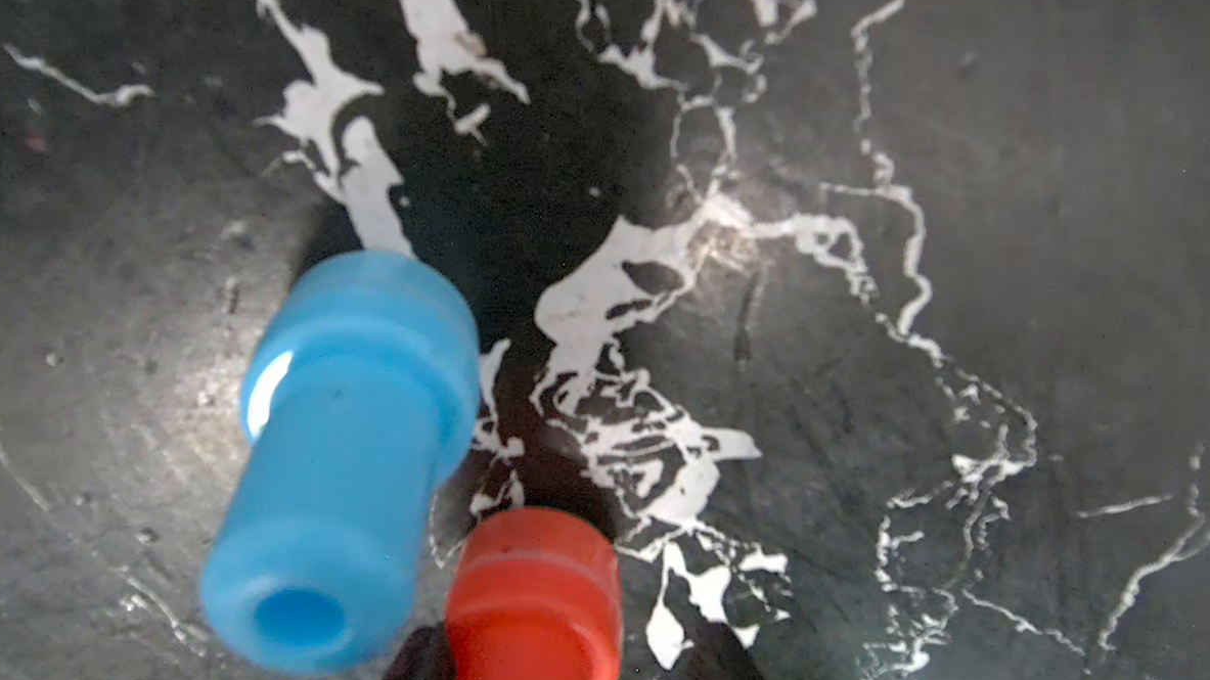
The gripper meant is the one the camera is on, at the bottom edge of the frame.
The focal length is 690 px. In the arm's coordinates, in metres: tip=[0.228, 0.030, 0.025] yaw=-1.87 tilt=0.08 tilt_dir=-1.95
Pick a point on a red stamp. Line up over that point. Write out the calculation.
Red stamp: pixel (526, 665)
Spot straight below the gripper: (581, 658)
Error right in the image: about -0.007 m
Error up in the image: about 0.012 m
Image right, in the arm's axes = (cos(yaw), sin(yaw)) = (cos(-1.87), sin(-1.87)) = (-0.295, -0.956)
Image up, in the arm's axes = (-sin(yaw), cos(yaw)) = (0.956, -0.295)
Move = error right * image right + error up * image up = -0.007 * (-0.295, -0.956) + 0.012 * (0.956, -0.295) = (0.014, 0.003) m
Target = tip + move = (0.228, 0.030) + (0.014, 0.003) = (0.242, 0.033) m
Length of the move = sqrt(0.014^2 + 0.003^2) = 0.014 m
Lined up already (within 0.02 m)? 0.014 < 0.02, so yes
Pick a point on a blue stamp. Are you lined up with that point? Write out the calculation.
Blue stamp: pixel (346, 465)
Spot straight below the gripper: (581, 658)
Error right in the image: about -0.021 m
Error up in the image: about 0.046 m
Image right, in the arm's axes = (cos(yaw), sin(yaw)) = (cos(-1.87), sin(-1.87)) = (-0.295, -0.956)
Image up, in the arm's axes = (-sin(yaw), cos(yaw)) = (0.956, -0.295)
Move = error right * image right + error up * image up = -0.021 * (-0.295, -0.956) + 0.046 * (0.956, -0.295) = (0.050, 0.007) m
Target = tip + move = (0.228, 0.030) + (0.050, 0.007) = (0.278, 0.037) m
Length of the move = sqrt(0.050^2 + 0.007^2) = 0.050 m
Lined up (within 0.02 m)? 0.050 >= 0.02, so no
